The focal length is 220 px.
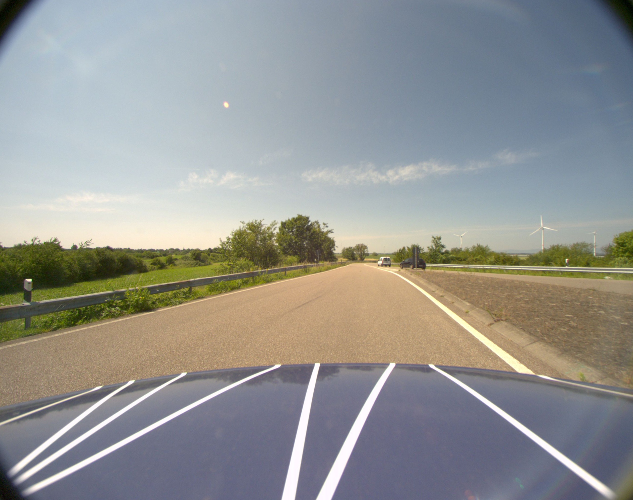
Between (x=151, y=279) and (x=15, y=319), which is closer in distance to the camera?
(x=15, y=319)

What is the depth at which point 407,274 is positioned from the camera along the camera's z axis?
16065mm

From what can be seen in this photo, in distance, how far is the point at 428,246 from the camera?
38.1 metres

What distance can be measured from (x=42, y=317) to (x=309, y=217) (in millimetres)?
31097

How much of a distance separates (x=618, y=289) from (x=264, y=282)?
49.7 feet

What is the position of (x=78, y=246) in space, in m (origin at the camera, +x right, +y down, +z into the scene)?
(-50.67, -1.15, 46.99)

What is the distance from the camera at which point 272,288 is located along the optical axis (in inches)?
429

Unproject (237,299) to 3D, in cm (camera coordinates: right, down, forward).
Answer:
(-300, 176, 830)

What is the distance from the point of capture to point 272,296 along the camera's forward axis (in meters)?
8.63

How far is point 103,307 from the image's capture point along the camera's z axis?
589cm

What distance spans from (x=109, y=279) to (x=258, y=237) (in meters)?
46.3

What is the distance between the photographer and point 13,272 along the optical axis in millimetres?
36246

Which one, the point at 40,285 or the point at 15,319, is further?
the point at 40,285

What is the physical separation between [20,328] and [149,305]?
7.44 ft

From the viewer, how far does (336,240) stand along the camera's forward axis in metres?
57.0

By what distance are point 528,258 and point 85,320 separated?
57273mm

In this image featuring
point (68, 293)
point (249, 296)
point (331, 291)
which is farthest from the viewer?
point (68, 293)

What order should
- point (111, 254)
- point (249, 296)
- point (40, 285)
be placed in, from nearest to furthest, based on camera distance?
point (249, 296) → point (40, 285) → point (111, 254)

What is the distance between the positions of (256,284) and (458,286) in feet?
31.0

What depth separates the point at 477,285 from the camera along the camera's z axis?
9231 millimetres

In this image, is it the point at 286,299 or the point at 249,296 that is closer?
the point at 286,299

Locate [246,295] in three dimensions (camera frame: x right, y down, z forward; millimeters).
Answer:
(-2880, 1749, 9033)

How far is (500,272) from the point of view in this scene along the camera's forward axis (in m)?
19.9
